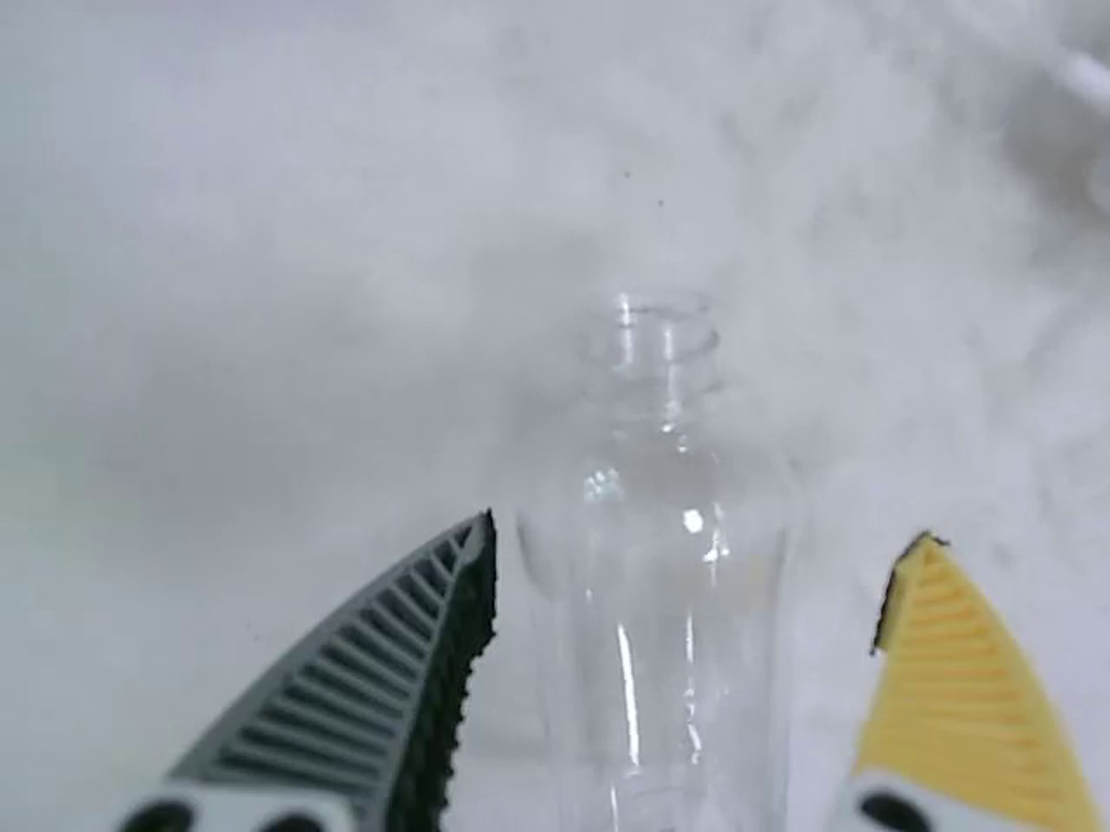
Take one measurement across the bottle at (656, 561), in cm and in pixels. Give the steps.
Real span ≈ 4.9 cm
Edges: (524, 561), (786, 561)
Span in the image = 786 - 524 = 262 px
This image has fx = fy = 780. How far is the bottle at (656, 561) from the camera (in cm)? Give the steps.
Distance = focal length * real span / span in the image = 780 * 4.9 / 262 = 14.6 cm
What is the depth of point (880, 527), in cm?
14.5
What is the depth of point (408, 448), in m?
0.136
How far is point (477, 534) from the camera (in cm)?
11.8
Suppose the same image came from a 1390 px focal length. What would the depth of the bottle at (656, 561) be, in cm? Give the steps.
Distance = focal length * real span / span in the image = 1390 * 4.9 / 262 = 26.0 cm
